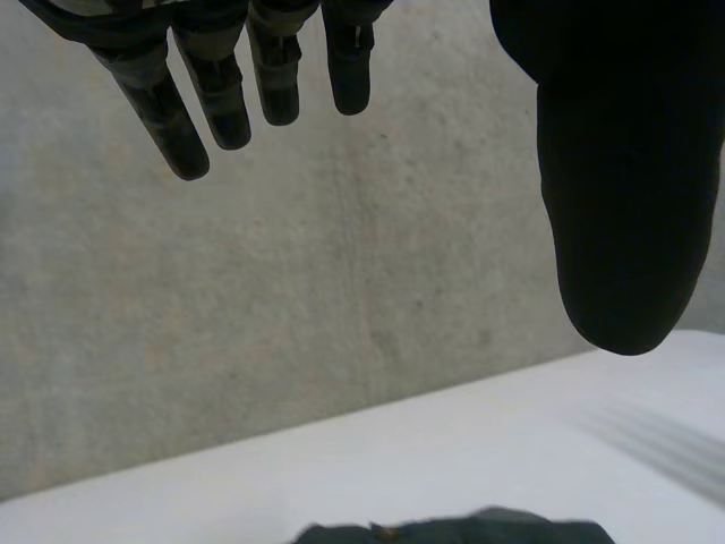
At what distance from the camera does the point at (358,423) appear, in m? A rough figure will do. I'd say 0.68 m.
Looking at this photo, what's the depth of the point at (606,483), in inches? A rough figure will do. Estimated at 17 in.
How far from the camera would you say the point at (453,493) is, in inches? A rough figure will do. Approximately 18 in.
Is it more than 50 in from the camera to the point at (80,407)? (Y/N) N
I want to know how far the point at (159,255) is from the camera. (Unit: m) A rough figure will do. Its depth is about 0.62 m.
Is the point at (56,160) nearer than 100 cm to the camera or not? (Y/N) Y
